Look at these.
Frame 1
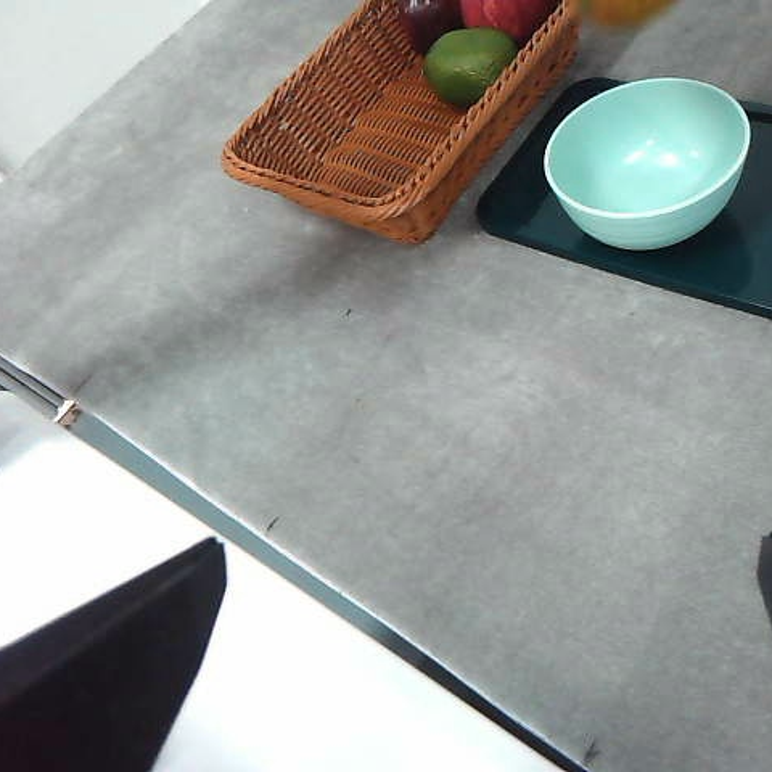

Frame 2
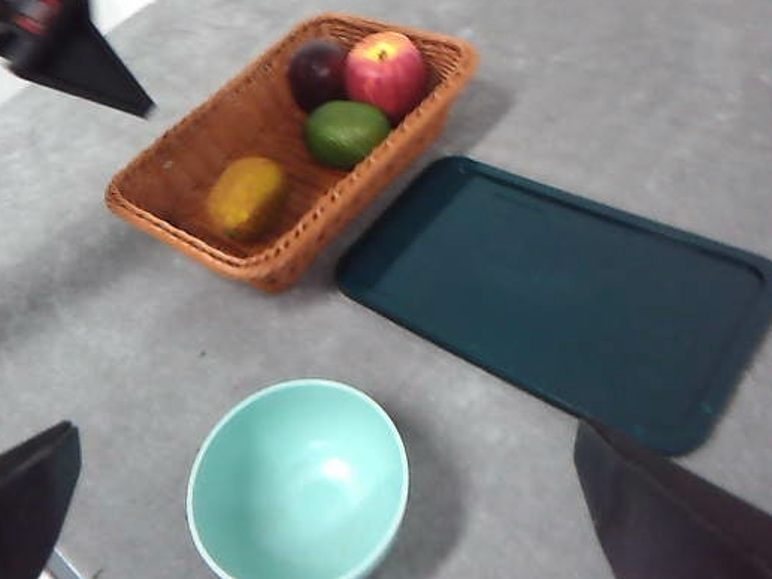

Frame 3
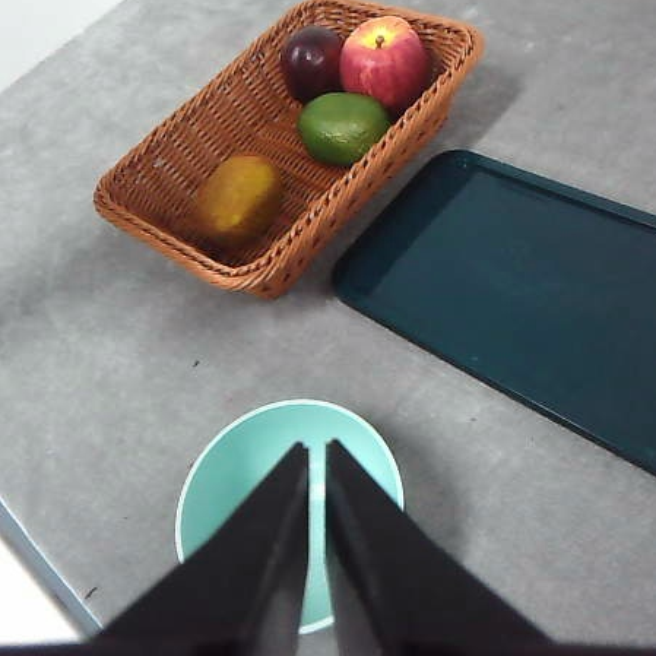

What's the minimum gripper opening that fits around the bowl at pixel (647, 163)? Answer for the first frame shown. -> Approx. 11.7 cm
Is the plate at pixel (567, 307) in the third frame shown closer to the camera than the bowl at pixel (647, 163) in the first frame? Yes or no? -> Yes
